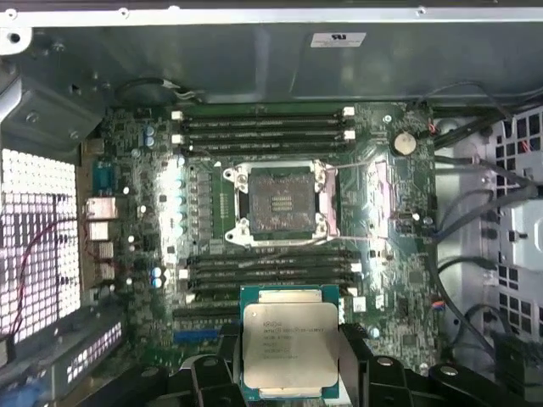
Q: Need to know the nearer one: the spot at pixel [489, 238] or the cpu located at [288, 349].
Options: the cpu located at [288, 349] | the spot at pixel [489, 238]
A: the cpu located at [288, 349]
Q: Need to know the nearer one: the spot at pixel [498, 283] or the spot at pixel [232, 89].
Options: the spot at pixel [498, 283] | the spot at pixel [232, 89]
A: the spot at pixel [232, 89]
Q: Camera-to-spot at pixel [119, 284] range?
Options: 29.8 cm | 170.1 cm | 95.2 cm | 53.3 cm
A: 29.8 cm
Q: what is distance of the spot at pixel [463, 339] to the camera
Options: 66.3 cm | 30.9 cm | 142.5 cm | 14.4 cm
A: 30.9 cm
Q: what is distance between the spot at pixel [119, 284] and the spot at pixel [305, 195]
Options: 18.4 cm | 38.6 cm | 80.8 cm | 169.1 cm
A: 18.4 cm
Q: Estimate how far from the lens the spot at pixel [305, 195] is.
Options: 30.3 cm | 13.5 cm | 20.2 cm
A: 30.3 cm
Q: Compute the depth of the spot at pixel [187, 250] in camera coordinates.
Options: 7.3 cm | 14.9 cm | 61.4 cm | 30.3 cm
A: 30.3 cm
